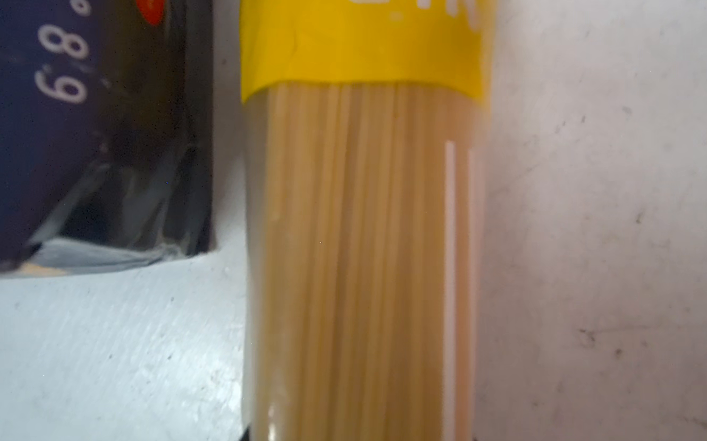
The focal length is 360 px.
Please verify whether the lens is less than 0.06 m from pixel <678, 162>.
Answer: nope
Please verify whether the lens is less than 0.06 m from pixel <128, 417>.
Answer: nope
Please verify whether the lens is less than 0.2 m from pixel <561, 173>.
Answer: yep
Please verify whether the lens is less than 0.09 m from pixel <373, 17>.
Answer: yep
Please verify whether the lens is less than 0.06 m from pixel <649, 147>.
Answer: nope
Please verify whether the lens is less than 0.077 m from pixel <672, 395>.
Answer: nope
